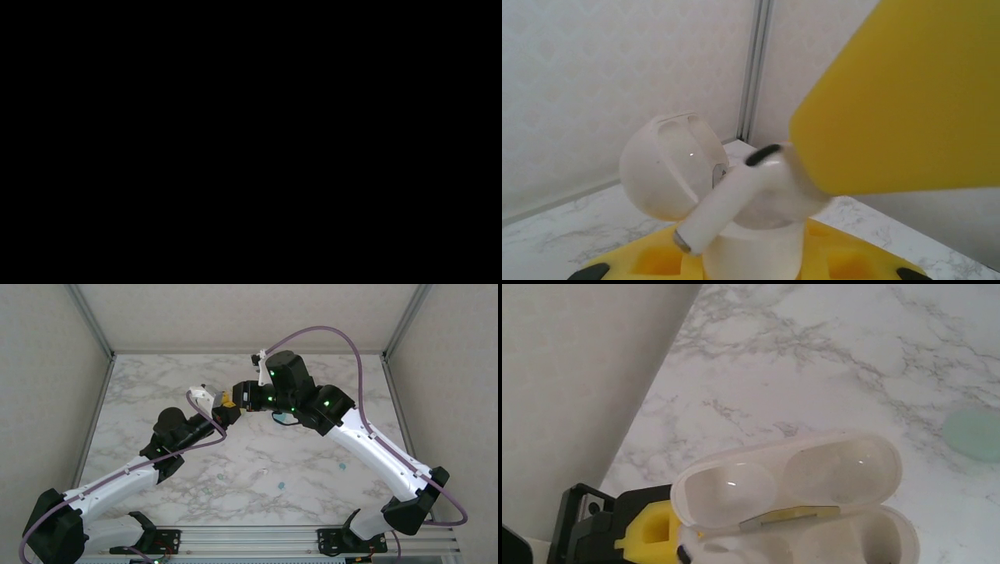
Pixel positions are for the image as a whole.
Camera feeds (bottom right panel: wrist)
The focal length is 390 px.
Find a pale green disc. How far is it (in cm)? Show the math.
Pixel: (980, 434)
Endpoints: (968, 458), (990, 410)
Size in pixels = √((990 - 968)² + (458 - 410)²) = 53 px
Actual size ≈ 5.3 cm
Distance = focal length · actual size / size in pixels = 390 · 5.3 / 53 = 39.0 cm
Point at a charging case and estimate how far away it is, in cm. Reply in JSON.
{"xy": [823, 523], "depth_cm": 10.5}
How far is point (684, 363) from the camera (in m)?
0.685
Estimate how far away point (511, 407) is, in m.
0.603
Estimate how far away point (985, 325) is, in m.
0.417
